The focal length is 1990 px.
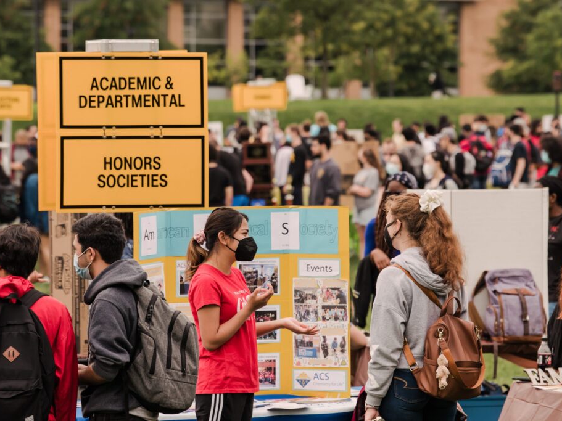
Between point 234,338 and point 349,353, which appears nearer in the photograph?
point 234,338

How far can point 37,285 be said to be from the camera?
85.1ft

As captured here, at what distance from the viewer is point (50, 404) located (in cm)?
855

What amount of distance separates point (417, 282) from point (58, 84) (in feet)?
11.7

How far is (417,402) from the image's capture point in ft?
30.5

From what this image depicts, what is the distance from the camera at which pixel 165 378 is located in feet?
28.4

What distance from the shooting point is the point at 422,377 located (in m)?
9.16

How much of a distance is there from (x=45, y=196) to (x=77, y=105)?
24.5 inches

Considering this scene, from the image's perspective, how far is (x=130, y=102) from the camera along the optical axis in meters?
12.2

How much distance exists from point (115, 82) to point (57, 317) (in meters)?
3.84

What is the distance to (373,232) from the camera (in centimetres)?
1622

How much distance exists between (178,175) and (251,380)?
2745 mm

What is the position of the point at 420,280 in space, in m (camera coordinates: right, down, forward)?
(0.65, 0.33, 9.31)

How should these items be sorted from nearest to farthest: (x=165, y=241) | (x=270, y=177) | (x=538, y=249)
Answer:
(x=165, y=241) → (x=538, y=249) → (x=270, y=177)

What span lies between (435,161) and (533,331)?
317 inches

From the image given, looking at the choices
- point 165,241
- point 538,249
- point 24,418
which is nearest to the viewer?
point 24,418

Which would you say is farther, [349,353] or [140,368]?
[349,353]

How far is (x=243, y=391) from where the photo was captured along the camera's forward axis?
31.9 ft

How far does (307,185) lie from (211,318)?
1523 inches

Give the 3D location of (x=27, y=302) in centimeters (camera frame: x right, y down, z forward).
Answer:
(-108, 39, 849)

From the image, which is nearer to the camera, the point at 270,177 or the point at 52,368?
the point at 52,368

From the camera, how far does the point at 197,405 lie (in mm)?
9779

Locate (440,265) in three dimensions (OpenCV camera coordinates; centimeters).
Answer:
(75, 26, 940)
